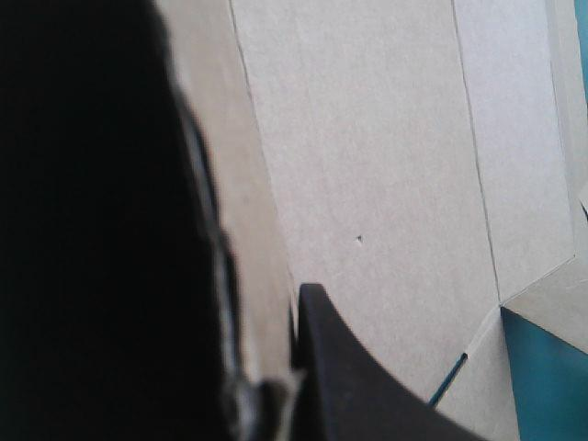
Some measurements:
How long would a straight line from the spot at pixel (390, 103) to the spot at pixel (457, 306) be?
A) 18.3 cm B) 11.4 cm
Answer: B
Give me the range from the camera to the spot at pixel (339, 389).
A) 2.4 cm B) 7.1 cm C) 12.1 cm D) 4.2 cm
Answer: B
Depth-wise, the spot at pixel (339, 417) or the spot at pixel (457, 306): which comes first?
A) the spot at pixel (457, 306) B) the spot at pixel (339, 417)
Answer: B
